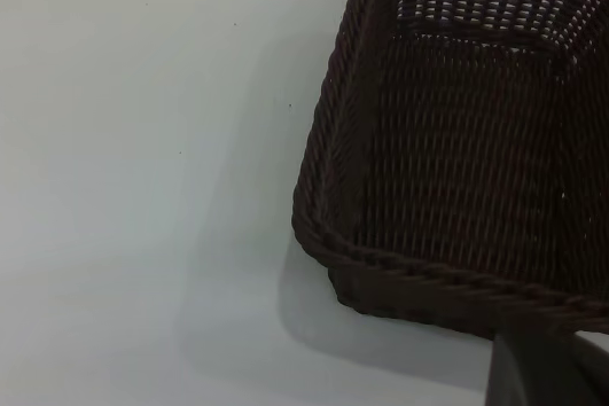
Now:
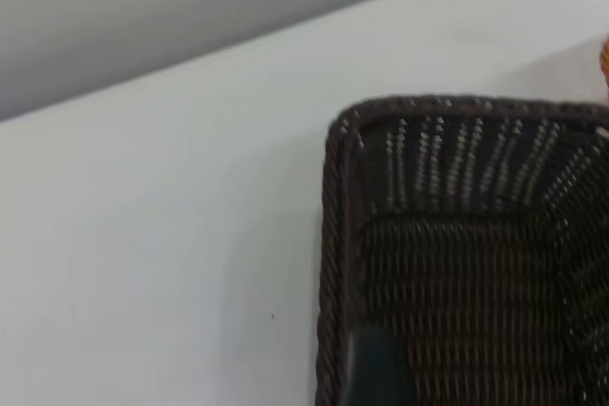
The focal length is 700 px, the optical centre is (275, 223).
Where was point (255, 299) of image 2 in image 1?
[276, 80]
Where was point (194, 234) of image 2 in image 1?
[231, 24]
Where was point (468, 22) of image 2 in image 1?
out of view
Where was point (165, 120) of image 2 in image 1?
out of view
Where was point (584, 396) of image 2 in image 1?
on the gripper
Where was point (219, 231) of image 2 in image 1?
[255, 25]
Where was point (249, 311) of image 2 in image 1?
[269, 88]
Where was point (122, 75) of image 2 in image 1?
out of view
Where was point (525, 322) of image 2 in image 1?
[520, 136]
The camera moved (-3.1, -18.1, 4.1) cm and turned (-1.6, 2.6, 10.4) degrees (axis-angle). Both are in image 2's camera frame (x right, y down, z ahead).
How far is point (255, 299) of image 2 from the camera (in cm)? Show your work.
Same point in image 1: (276, 80)
Lens distortion: small
With the camera's turn undone = (276, 80) rotated by (1.6, -2.6, -10.4) degrees = (216, 64)
Disparity in y = 64 − 299 = -235 px
Pixels from centre = 64 − 223 = -159 px
Depth = (focal length × move down − pixels from centre × move ahead) ÷ disparity = (700 × (-18.1) − (-159) × 4.1) ÷ (-235) = (-12670 − (-651.9)) ÷ (-235) = -12018.1 ÷ (-235) = 51.1 cm
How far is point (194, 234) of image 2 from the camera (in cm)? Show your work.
Same point in image 1: (231, 24)
Lens distortion: small
With the camera's turn undone = (231, 24) rotated by (1.6, -2.6, -10.4) degrees = (161, 16)
Disparity in y = 16 − 234 = -218 px
Pixels from centre = 16 − 223 = -207 px
Depth = (focal length × move down − pixels from centre × move ahead) ÷ disparity = (700 × (-18.1) − (-207) × 4.1) ÷ (-218) = (-12670 − (-848.7)) ÷ (-218) = -11821.3 ÷ (-218) = 54.2 cm
